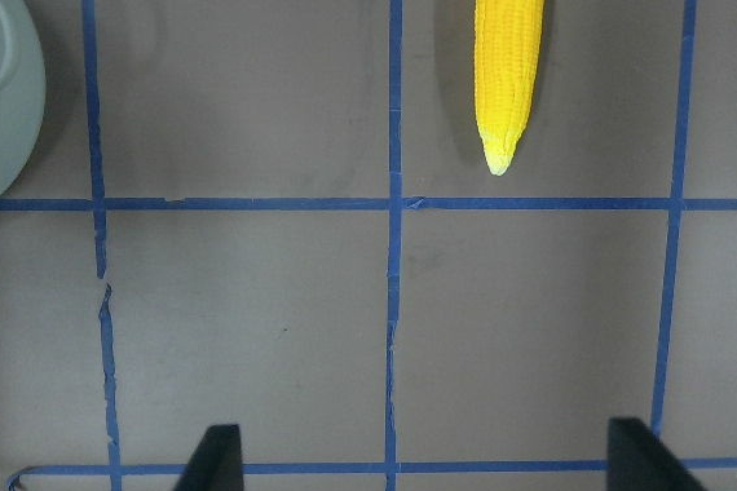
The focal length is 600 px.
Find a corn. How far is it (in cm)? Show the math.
Location: (511, 38)
Endpoints: (473, 44), (540, 47)
Span in the image = √((540 - 473)² + (47 - 44)²) = 67 px
Physical span ≈ 5.0 cm
Distance from the camera = focal length · physical span / span in the image = 600 · 5.0 / 67 = 44.8 cm
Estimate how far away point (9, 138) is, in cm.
42.3
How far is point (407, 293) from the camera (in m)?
0.52
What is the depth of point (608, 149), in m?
0.50
